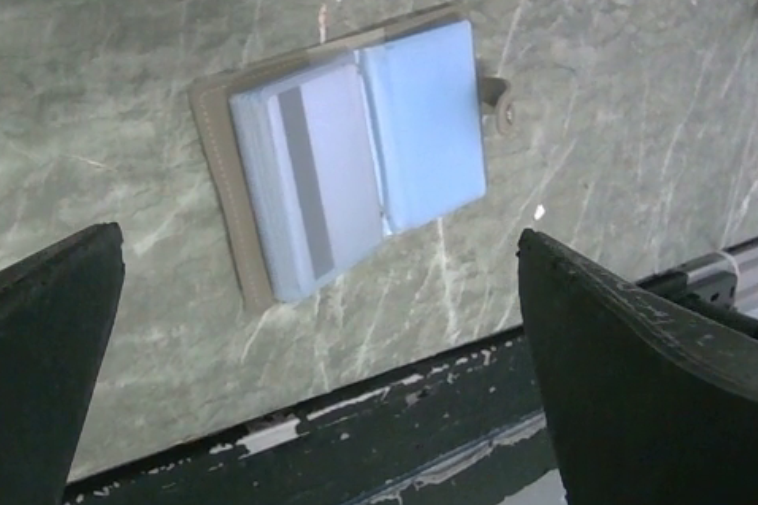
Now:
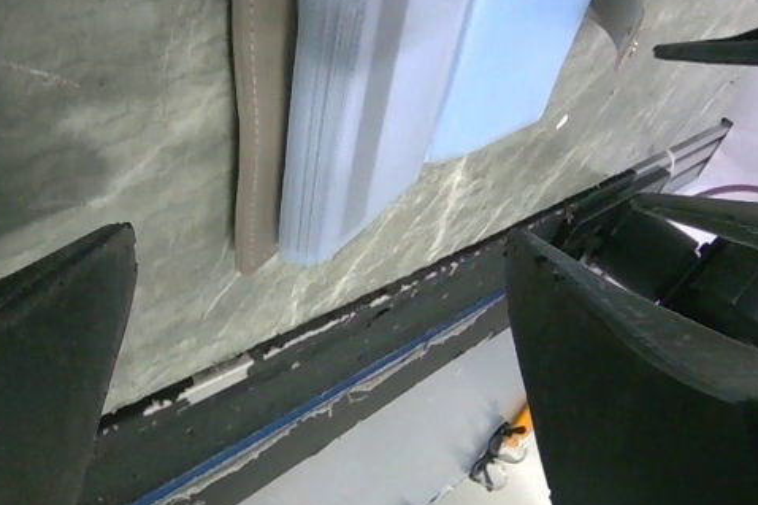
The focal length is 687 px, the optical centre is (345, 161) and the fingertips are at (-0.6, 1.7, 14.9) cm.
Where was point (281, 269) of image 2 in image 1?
[296, 327]
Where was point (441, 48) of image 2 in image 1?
[354, 137]
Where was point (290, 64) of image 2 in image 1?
[239, 149]
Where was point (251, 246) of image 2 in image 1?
[255, 293]
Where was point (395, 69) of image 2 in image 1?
[311, 142]
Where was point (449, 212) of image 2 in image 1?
[451, 293]
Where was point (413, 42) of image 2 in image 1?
[320, 126]
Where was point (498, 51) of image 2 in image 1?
[414, 141]
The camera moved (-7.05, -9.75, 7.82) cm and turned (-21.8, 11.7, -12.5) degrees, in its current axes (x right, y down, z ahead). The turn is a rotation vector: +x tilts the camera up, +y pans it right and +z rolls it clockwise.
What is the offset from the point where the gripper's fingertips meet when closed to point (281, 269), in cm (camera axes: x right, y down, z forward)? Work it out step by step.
In image 1: (296, 327)
Lens distortion: small
Corrected for the turn = (296, 327) rotated by (21.8, -11.7, 12.5) degrees = (145, 33)
Parallax in y = 33 - 269 = -236 px
Pixels from centre = 33 - 161 = -128 px
Depth = (focal length · move down - pixels from centre · move ahead) / parallax = (687 · (-9.75) - (-128) · 7.82) / (-236) = (-6698.25 - (-1000.96)) / (-236) = -5697.29 / (-236) = 24.1 cm
Right of the camera = (x - centre x) · depth / focal length = (281 - 345) · 24.1 / 687 = -2.2 cm
Down from the camera = (y - centre y) · depth / focal length = (269 - 161) · 24.1 / 687 = 3.8 cm
From the fingertips = (right, down, depth) - fingertips = (-2.2, 3.8, 24.1) - (-0.6, 1.7, 14.9) = (-1.6, 2.1, 9.2) cm
Between the fingers? no
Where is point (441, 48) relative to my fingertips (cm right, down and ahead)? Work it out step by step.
In image 1: (354, 137)
Lens distortion: small
Corrected for the turn = (354, 137) rotated by (21.8, -11.7, 12.5) degrees = (242, -157)
Parallax in y = -157 - 48 = -205 px
Pixels from centre = -157 - 161 = -318 px
Depth = (focal length · move down - pixels from centre · move ahead) / parallax = (687 · (-9.75) - (-318) · 7.82) / (-205) = (-6698.25 - (-2486.76)) / (-205) = -4211.49 / (-205) = 20.5 cm
Right of the camera = (x - centre x) · depth / focal length = (441 - 345) · 20.5 / 687 = 2.9 cm
Down from the camera = (y - centre y) · depth / focal length = (48 - 161) · 20.5 / 687 = -3.4 cm
From the fingertips = (right, down, depth) - fingertips = (2.9, -3.4, 20.5) - (-0.6, 1.7, 14.9) = (3.5, -5.1, 5.6) cm
Between the fingers? no
